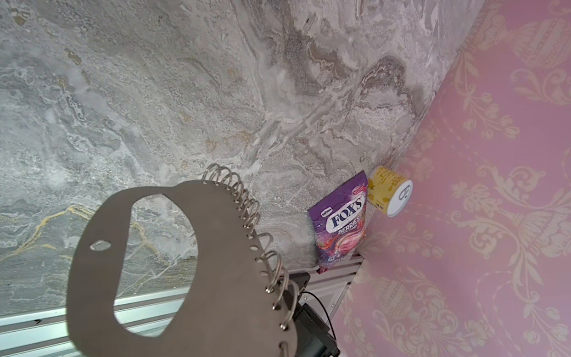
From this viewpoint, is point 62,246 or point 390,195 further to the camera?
point 390,195

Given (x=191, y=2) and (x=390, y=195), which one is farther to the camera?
(x=390, y=195)

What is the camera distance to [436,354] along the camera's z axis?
63.5cm

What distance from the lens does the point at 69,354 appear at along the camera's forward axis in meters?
0.334

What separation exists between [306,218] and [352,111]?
0.177m

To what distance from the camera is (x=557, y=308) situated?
20.33 inches

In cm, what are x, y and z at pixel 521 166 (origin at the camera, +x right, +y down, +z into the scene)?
(44.3, -1.9, 57.7)

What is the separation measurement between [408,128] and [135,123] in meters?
0.507

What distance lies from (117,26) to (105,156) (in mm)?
100

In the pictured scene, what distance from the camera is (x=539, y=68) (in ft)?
1.893

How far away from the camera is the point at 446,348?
2.044 ft

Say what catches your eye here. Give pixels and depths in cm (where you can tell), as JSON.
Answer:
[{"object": "tabletop", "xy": [92, 54], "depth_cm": 24.4}, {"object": "keyring", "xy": [229, 278]}]

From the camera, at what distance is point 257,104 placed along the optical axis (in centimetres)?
36.0

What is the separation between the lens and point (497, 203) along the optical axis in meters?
0.595

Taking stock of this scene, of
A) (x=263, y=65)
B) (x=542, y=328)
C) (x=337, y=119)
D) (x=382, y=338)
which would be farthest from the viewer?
(x=382, y=338)

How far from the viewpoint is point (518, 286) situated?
55.5cm

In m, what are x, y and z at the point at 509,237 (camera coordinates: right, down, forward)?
(0.426, 0.106, 0.576)

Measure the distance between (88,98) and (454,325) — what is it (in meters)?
0.716
